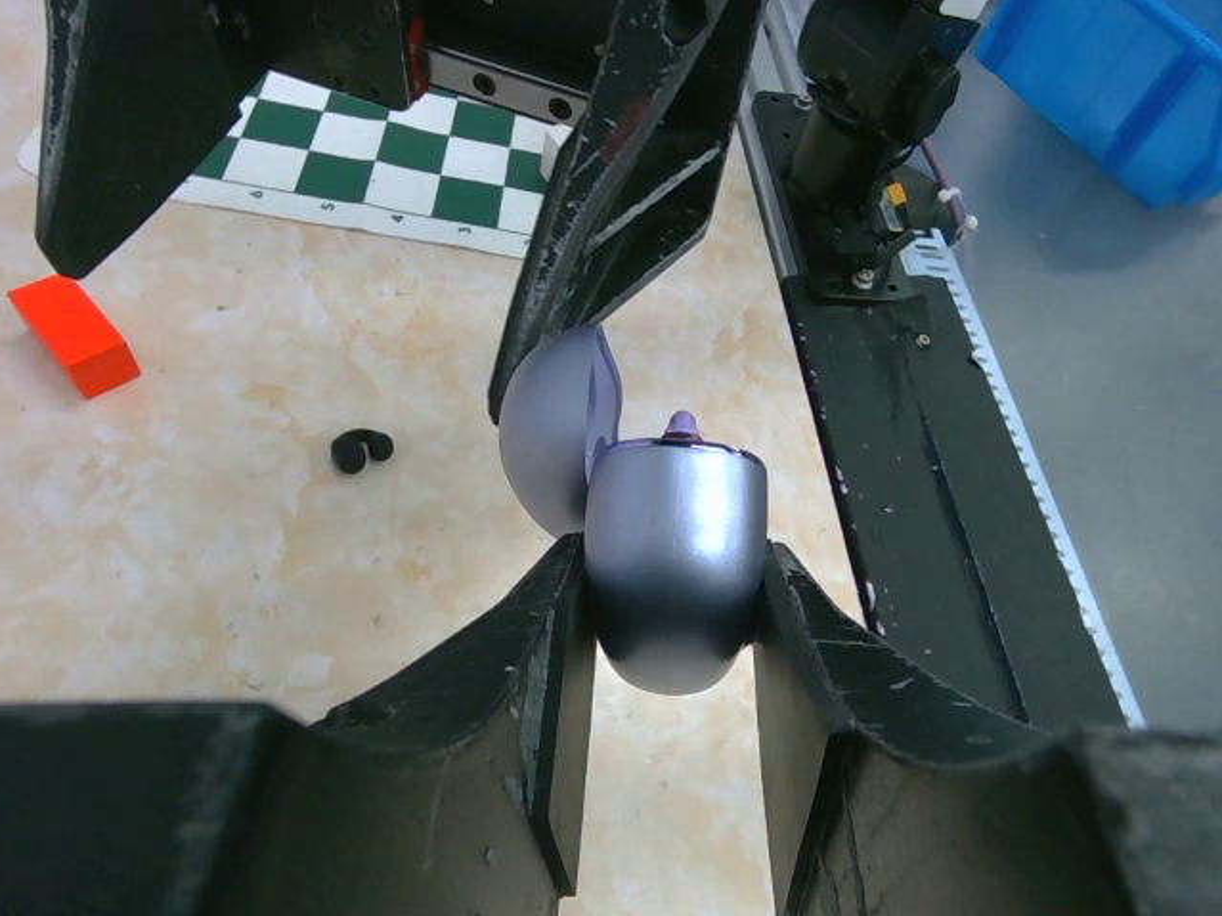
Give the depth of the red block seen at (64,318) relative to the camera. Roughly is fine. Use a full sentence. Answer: The z-distance from the camera to the red block seen at (64,318) is 35 cm.
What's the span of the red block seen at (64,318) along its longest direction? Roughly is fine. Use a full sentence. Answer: A ruler laid along the red block seen at (64,318) would read about 6 cm.
